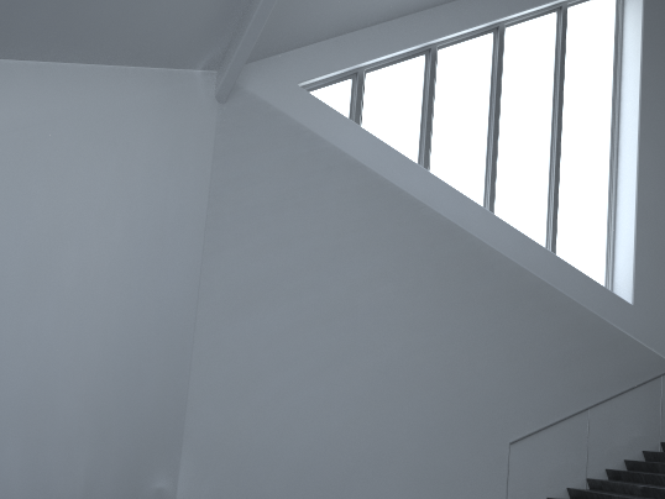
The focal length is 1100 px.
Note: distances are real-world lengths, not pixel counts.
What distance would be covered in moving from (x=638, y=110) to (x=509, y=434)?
20.1 ft

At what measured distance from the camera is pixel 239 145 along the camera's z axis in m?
15.3

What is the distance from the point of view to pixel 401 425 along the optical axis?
16.0m

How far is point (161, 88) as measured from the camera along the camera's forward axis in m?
13.8

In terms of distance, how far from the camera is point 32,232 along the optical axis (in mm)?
11334

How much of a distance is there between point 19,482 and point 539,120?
11004 mm

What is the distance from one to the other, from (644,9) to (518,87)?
2.80 m

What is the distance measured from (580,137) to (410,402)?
19.4 feet

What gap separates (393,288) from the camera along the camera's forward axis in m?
16.2

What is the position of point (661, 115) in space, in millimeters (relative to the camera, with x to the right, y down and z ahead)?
(5683, -2319, 19084)

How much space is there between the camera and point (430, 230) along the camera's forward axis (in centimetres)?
1665

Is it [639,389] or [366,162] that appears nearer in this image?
[366,162]

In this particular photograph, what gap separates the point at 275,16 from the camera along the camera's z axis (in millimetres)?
14948

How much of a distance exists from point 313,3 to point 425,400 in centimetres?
600

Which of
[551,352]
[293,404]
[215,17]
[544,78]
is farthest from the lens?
[544,78]

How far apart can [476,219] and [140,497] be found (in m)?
6.81

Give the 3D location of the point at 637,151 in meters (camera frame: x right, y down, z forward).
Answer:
(5.17, -1.67, 18.76)

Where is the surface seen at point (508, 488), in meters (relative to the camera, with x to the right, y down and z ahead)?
(2.67, 3.63, 16.78)

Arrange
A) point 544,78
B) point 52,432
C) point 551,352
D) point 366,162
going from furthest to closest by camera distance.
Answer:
1. point 544,78
2. point 551,352
3. point 366,162
4. point 52,432

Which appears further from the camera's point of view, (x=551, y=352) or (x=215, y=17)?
(x=551, y=352)

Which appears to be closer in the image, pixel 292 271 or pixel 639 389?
pixel 292 271

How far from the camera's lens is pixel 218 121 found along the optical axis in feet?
50.0

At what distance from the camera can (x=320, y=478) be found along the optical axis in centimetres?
1536
